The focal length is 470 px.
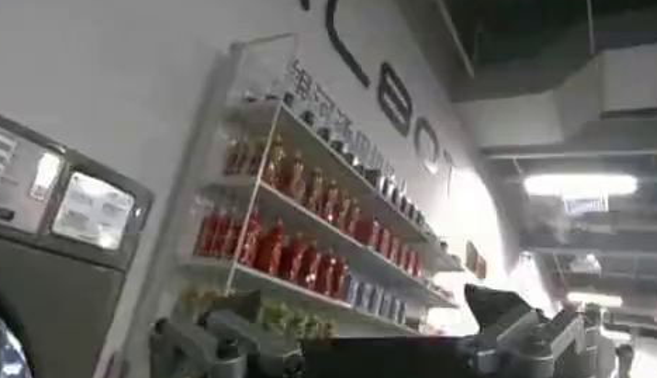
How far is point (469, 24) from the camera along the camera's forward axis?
4.990 m

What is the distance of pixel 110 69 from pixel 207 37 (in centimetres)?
52.7

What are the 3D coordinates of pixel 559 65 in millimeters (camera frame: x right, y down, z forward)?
(2302, -1233, 4542)

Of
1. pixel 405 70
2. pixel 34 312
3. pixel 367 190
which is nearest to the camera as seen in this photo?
pixel 34 312

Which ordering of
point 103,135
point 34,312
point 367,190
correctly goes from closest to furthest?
point 34,312 < point 103,135 < point 367,190

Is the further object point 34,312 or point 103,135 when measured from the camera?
point 103,135

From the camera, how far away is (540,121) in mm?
4966

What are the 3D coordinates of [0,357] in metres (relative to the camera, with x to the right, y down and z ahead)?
(-0.390, 0.201, 0.564)

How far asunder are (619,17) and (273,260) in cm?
429.5

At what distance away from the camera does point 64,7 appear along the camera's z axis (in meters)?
1.557

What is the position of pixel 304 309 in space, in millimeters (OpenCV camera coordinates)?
(-115, 587, 2274)

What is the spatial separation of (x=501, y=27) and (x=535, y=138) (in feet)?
4.363

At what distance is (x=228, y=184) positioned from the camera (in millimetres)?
1801

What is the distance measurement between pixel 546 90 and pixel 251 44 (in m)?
3.503

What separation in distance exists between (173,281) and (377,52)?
2.430 m

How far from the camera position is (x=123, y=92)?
1730mm

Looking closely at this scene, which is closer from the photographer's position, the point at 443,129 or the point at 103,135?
the point at 103,135

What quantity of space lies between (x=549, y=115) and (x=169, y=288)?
4.361 m

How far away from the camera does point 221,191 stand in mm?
1849

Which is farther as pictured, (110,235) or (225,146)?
(225,146)

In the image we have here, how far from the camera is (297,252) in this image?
6.813 feet

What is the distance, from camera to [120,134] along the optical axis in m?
1.715

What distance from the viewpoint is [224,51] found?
2.167 meters
